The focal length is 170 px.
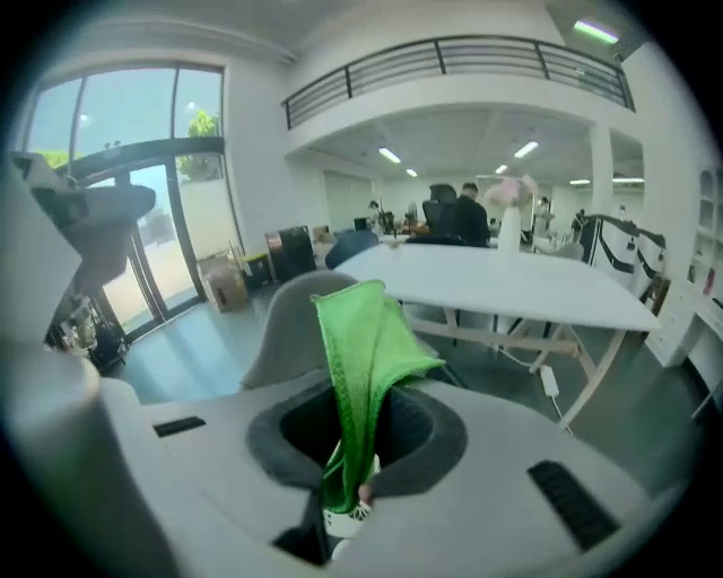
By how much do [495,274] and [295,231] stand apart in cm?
267.7

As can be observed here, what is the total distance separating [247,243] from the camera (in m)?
2.570

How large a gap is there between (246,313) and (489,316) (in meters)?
2.677

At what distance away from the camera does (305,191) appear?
3.366 metres

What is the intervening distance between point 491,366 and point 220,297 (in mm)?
2888

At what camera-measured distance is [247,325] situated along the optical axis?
1.647 m

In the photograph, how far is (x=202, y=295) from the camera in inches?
86.35

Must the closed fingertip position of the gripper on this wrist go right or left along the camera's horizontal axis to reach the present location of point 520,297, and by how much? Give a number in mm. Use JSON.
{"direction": "right", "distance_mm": 396}

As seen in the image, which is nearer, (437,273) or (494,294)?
(494,294)

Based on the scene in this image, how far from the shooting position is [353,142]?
3.035 m

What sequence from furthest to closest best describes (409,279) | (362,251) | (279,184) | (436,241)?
(279,184) → (362,251) → (436,241) → (409,279)

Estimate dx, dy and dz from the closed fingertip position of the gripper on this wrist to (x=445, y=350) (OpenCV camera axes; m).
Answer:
(0.621, 0.411, 1.018)

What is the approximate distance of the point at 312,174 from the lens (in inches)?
134.56

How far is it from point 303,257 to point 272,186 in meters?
1.533

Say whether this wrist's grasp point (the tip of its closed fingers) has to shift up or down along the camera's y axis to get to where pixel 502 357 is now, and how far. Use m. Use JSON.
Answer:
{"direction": "down", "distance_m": 0.444}

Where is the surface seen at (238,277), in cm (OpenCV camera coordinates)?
(-165.1, -13.1, 201.9)

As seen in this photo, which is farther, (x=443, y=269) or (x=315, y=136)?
(x=315, y=136)

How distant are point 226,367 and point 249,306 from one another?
41.54 inches

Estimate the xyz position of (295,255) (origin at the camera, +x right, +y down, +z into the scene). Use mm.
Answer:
(-1059, -502, 2624)

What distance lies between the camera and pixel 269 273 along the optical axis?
2688mm

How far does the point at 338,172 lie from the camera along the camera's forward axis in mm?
4125

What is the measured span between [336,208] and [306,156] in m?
1.551

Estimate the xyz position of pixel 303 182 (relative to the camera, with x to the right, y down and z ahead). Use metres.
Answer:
(-1.253, -2.269, 3.258)

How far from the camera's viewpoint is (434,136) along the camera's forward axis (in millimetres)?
2547

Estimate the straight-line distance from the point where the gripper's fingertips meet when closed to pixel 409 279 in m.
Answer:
0.416

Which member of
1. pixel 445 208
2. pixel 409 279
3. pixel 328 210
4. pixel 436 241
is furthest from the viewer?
pixel 328 210

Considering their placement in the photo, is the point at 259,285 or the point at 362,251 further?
the point at 259,285
